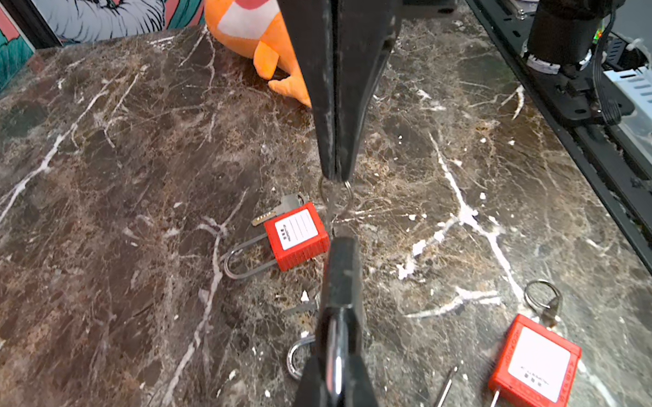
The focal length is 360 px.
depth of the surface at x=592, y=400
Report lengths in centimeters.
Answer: about 22.9 centimeters
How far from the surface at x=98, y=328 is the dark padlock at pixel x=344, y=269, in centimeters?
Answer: about 28.0 centimeters
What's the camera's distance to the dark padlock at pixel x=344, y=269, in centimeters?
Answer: about 10.6 centimeters
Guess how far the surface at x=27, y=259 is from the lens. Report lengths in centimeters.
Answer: about 35.2 centimeters
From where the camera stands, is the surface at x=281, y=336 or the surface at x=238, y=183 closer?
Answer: the surface at x=281, y=336
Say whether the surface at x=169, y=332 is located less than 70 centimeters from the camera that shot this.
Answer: yep
